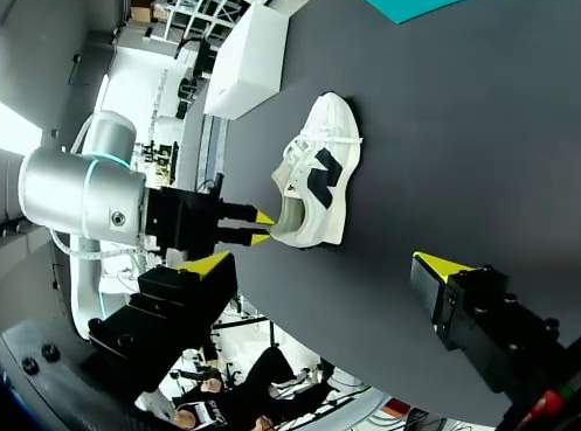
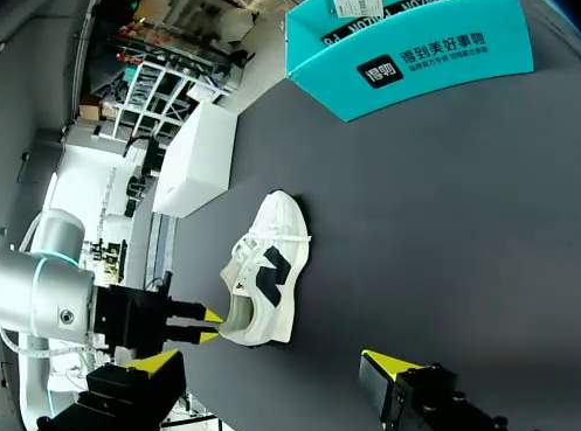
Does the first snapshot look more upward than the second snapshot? no
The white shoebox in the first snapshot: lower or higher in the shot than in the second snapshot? higher
